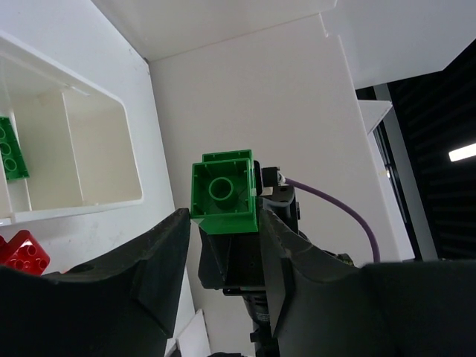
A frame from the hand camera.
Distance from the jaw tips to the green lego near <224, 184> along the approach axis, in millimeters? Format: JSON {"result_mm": 16}
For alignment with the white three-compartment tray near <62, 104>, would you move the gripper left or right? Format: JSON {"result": "left"}
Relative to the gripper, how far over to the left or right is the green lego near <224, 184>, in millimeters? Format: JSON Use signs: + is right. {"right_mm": -2}
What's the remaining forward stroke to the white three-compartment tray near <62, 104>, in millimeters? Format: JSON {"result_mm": 174}
